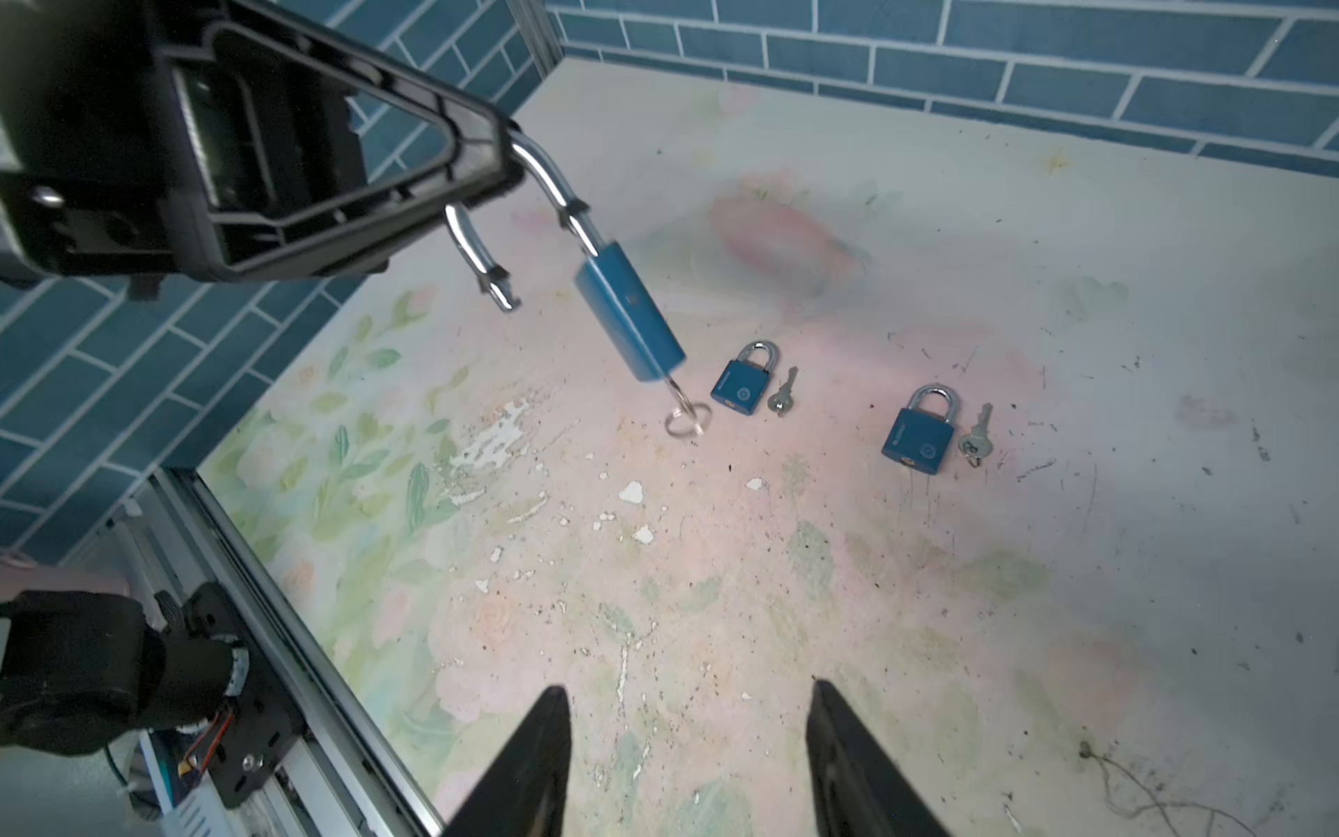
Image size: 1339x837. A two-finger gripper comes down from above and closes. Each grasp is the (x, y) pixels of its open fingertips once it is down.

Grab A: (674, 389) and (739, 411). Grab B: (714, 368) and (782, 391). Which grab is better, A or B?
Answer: B

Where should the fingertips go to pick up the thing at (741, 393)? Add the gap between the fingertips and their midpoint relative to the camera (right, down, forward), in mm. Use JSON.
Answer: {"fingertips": [[719, 364], [780, 391]], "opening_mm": 60, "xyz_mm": [58, -48, 402]}

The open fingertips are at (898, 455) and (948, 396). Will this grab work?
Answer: No

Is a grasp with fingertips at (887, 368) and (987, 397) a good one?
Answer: No

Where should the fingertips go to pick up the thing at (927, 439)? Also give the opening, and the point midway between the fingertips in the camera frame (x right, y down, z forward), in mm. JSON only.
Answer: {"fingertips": [[883, 412], [967, 442]], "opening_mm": 59, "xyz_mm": [179, -8, 348]}

